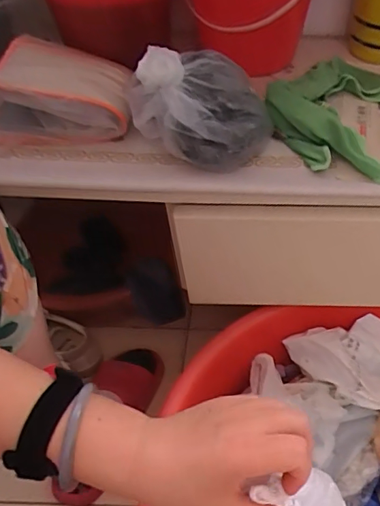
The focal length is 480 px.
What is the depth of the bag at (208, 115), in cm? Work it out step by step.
Edges: (131, 114), (269, 114)
Actual size ≈ 15.0 cm
Apparent size = 269 − 131 = 138 px
Depth = focal length × actual size ÷ apparent size = 480 × 15.0 ÷ 138 = 52.2 cm
